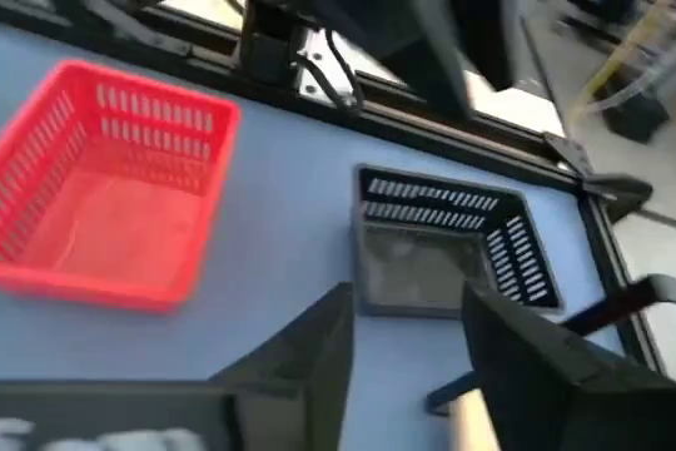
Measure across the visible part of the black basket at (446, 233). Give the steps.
Physical span ≈ 10.8 cm
Opposite edges: (455, 318), (460, 181)
Span in the image = √((460 - 455)² + (318 - 181)²) = 137 px
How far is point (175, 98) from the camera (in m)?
0.268
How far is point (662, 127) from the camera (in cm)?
266.4
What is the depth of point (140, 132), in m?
0.288
